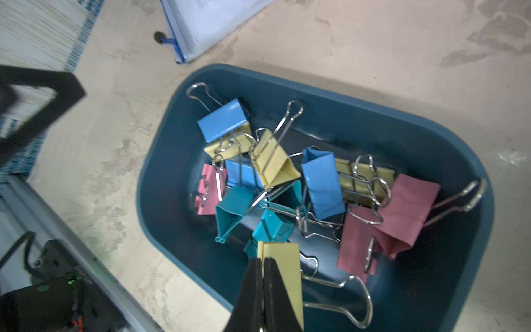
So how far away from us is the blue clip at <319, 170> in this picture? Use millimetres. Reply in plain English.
The distance from the camera to the blue clip at <319, 170> is 145 mm.
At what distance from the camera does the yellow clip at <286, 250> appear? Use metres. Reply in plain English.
From the viewpoint of this photo, the yellow clip at <286, 250> is 0.093 m away.
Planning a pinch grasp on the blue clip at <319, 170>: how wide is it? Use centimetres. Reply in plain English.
The width of the blue clip at <319, 170> is 2.5 cm.
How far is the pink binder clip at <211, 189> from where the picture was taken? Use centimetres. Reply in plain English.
The camera sees the pink binder clip at <211, 189> at a depth of 20.3 cm.
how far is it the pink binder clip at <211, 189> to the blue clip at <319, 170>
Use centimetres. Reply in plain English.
The straight-line distance between the pink binder clip at <211, 189> and the blue clip at <319, 170> is 11.8 cm.
